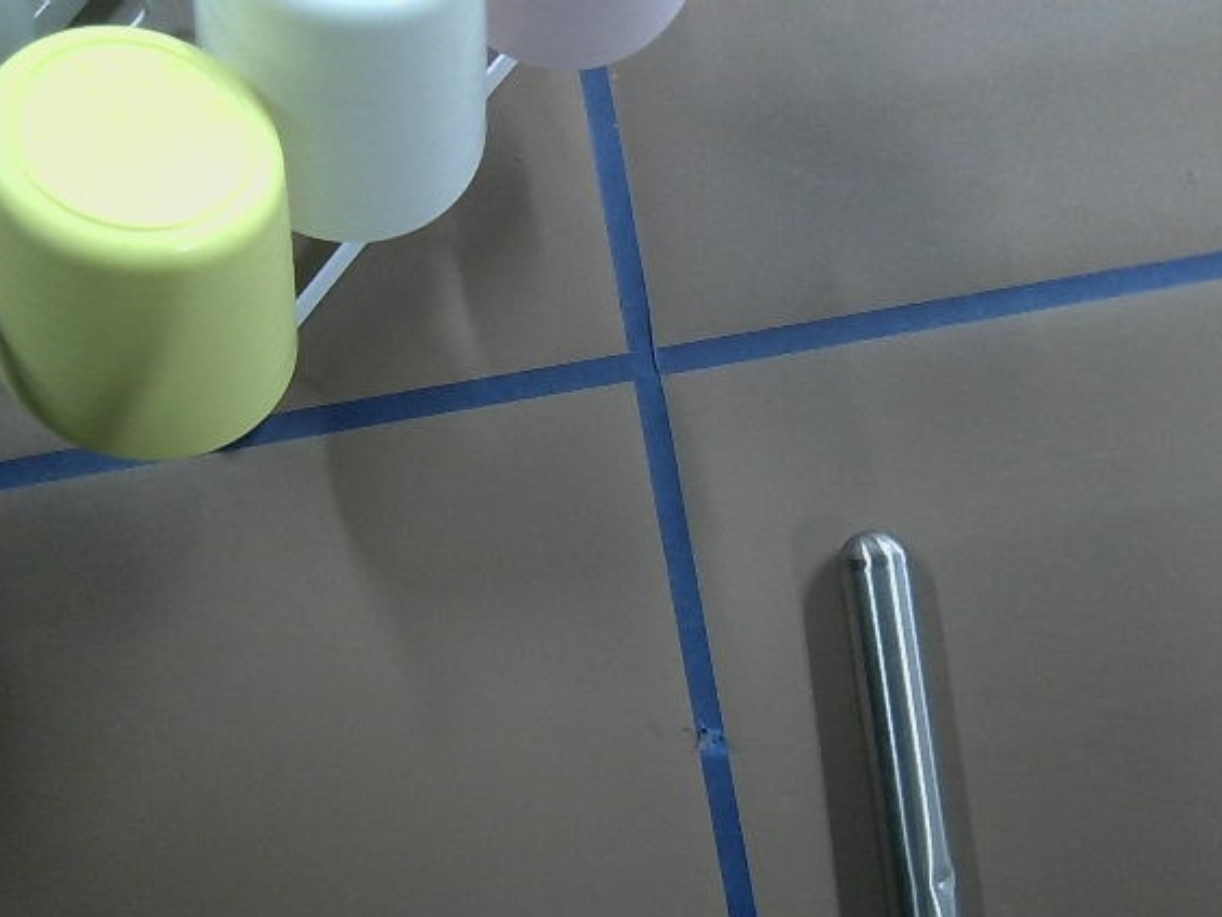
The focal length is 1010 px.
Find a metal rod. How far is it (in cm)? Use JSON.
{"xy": [876, 562], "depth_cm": 33.7}
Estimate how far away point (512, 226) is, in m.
0.35
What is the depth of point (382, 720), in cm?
34.8
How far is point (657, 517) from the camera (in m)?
0.35
